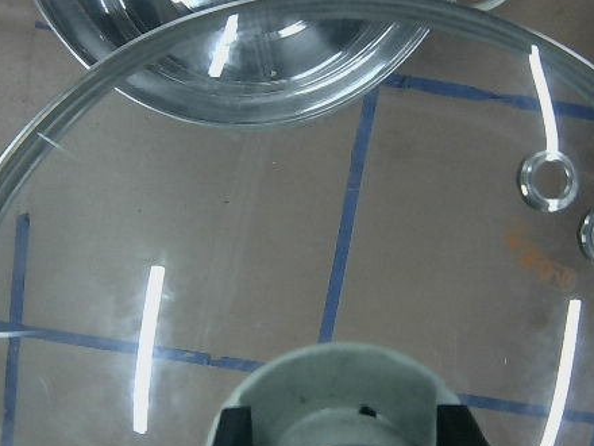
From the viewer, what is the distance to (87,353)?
486 millimetres

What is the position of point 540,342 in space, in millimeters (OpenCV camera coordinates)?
(192, 94, 496)

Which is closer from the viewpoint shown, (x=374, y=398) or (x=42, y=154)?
(x=374, y=398)

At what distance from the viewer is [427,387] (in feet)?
0.51

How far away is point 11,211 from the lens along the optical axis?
19.3 cm

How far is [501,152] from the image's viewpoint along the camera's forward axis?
0.47 meters

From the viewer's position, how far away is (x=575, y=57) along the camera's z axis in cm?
18.3

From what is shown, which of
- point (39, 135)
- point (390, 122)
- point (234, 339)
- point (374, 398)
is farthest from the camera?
point (234, 339)

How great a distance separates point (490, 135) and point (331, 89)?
7.14 inches

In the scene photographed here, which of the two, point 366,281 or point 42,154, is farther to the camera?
point 366,281

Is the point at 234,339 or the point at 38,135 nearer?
the point at 38,135

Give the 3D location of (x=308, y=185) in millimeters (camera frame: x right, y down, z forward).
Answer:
(9, -28, 473)

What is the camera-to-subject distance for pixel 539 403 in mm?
506

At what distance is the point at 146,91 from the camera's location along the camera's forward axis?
334 mm

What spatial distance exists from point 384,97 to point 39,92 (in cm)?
25.3

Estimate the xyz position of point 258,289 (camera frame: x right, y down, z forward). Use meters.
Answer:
(-0.030, 0.052, 0.489)

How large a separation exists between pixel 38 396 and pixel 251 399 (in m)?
0.37

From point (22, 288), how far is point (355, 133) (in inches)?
11.13

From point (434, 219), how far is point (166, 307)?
218 mm

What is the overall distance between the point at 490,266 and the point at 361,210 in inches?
4.33

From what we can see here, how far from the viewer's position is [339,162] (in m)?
0.47

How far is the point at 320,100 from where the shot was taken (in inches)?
13.16

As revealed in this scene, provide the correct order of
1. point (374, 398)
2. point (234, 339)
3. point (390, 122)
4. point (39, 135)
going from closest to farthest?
point (374, 398), point (39, 135), point (390, 122), point (234, 339)
